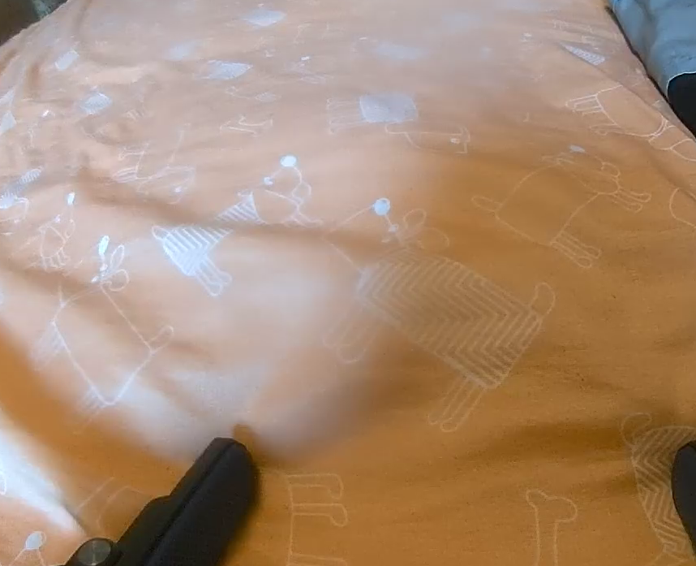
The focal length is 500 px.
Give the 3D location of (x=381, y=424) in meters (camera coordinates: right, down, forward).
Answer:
(0.007, 0.030, 0.106)

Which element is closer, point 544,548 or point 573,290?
point 544,548

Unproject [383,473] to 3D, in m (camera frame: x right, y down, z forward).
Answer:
(0.006, 0.039, 0.099)

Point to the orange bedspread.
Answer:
[305,151]

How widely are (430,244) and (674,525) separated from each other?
9.4 cm

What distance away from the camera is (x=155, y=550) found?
0.232ft

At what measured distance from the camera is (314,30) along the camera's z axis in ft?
0.99

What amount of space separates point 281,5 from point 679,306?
14.69 inches

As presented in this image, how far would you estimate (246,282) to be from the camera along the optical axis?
5.38 inches

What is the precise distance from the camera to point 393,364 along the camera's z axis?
0.370 ft

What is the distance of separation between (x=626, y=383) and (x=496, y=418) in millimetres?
32

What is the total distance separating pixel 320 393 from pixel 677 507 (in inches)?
3.25

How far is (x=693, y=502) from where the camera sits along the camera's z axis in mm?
75

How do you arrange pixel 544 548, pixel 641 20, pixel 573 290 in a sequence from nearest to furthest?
pixel 544 548 → pixel 573 290 → pixel 641 20

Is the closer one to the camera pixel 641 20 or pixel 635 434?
pixel 635 434

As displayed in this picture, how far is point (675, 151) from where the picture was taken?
15.5 centimetres

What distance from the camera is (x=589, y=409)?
0.316 feet

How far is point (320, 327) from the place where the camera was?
0.399 ft
